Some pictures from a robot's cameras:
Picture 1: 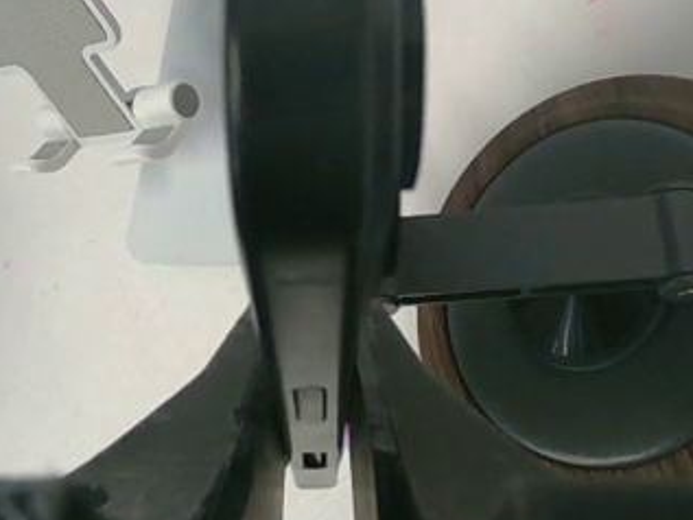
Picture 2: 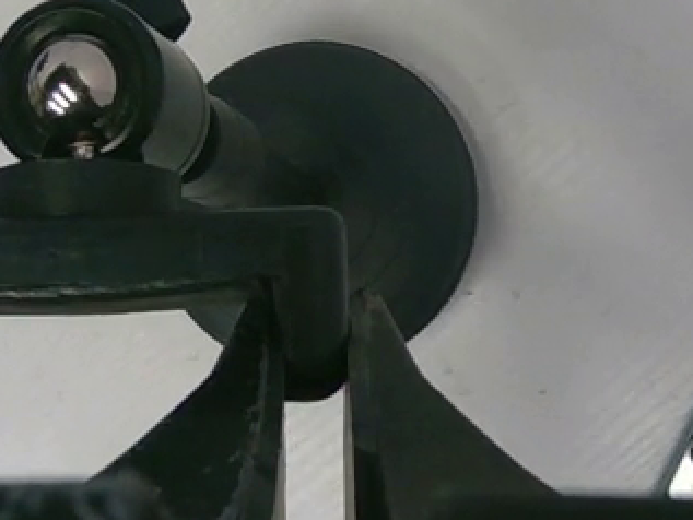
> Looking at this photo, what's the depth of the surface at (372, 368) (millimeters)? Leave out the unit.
107
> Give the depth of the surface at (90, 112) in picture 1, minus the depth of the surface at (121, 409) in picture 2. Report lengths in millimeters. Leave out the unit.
-117
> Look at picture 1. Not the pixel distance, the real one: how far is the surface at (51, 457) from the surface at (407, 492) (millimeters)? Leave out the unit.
282
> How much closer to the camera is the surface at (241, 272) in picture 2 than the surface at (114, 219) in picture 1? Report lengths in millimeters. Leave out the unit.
201
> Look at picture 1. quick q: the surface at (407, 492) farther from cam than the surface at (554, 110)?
no
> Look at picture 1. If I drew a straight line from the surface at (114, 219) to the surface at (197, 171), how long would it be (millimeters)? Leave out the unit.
48
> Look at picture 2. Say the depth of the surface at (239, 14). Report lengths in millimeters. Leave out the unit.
361
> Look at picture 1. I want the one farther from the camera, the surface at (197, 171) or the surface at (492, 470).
surface at (197, 171)
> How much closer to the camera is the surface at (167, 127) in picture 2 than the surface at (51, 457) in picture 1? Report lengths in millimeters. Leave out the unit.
179
